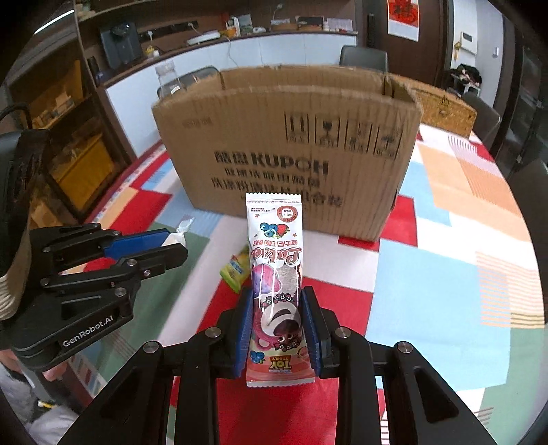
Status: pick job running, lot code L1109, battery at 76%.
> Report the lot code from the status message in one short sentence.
The lot code is L1109.
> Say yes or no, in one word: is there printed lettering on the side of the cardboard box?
Yes.
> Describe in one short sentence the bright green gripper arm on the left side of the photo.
The gripper arm on the left is black, not bright green.
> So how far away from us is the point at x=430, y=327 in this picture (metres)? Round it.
0.15 m
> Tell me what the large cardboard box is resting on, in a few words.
On a colourful patterned tabletop.
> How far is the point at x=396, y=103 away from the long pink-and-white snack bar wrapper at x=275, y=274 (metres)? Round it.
0.13 m
